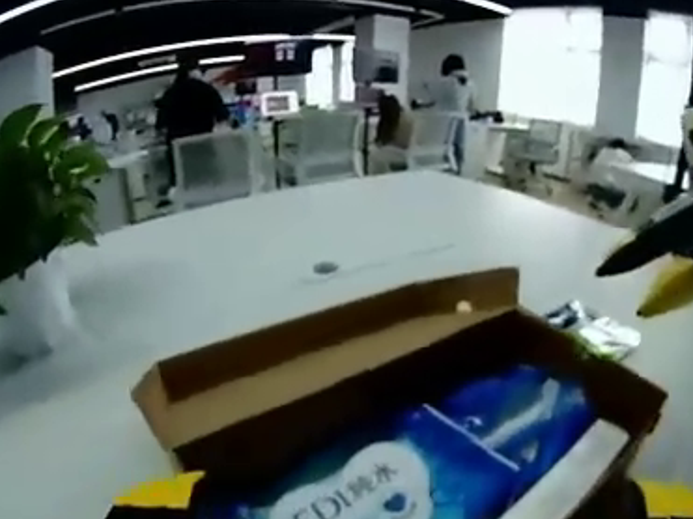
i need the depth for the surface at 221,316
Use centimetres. 50.9 centimetres
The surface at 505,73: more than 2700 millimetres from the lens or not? yes
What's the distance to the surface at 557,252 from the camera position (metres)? 0.651 metres
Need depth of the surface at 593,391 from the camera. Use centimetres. 25.1 centimetres
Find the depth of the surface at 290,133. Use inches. 104.0 inches
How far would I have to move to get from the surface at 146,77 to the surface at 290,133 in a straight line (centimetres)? 490.9 centimetres
